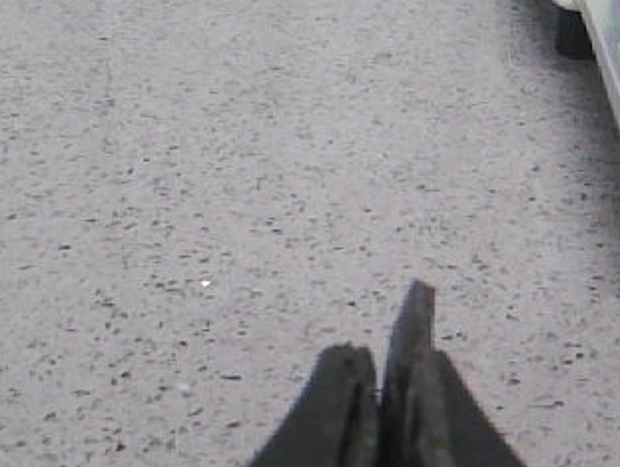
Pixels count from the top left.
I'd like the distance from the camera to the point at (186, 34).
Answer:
385 mm.
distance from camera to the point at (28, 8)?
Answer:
399 mm.
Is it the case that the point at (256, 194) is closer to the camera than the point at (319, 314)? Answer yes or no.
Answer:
No.
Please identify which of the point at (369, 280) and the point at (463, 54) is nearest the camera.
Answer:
The point at (369, 280).
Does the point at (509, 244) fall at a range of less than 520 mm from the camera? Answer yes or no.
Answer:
Yes.
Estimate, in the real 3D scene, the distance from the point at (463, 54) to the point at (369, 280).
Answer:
164 mm.
